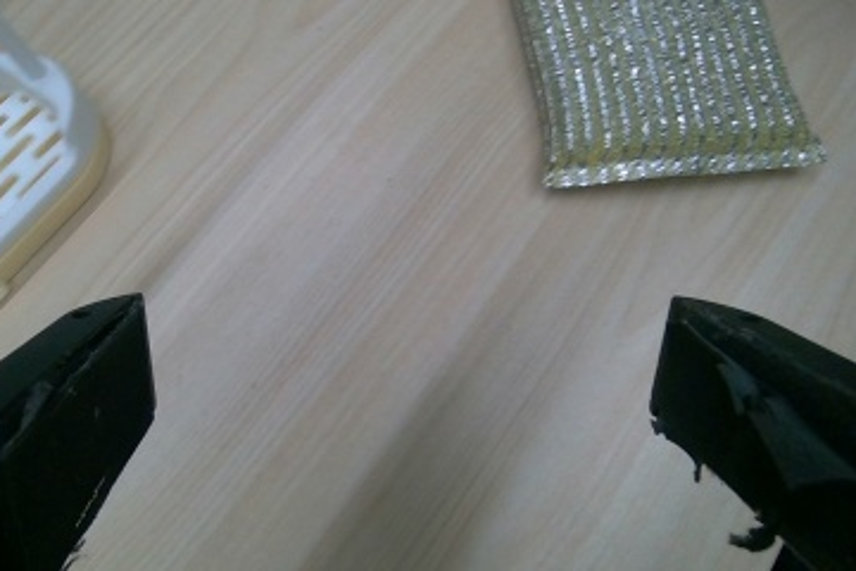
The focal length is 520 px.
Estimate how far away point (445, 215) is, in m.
0.191
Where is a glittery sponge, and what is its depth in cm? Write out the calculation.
Position in the image: (666, 98)
Opposite edges: (539, 94), (783, 72)
Apparent size = sqrt((783 - 539)**2 + (94 - 72)**2) = 245 px
Physical size ~ 9.3 cm
Depth = focal length * physical size / apparent size = 520 * 9.3 / 245 = 19.7 cm
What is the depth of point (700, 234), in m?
0.180
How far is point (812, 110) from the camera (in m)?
0.192
